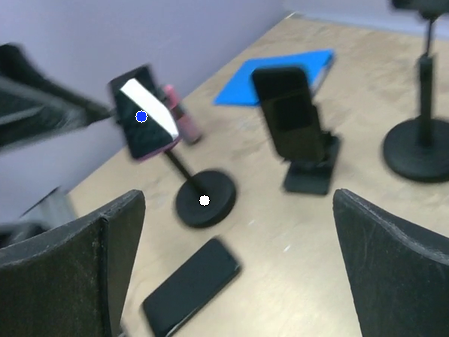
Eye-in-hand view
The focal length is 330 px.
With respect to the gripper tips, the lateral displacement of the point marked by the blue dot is 132 mm to the left.
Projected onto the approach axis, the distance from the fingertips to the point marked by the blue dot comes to 238 mm.
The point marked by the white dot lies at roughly 521 mm from the camera.
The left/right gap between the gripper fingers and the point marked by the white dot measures 58 mm to the left.
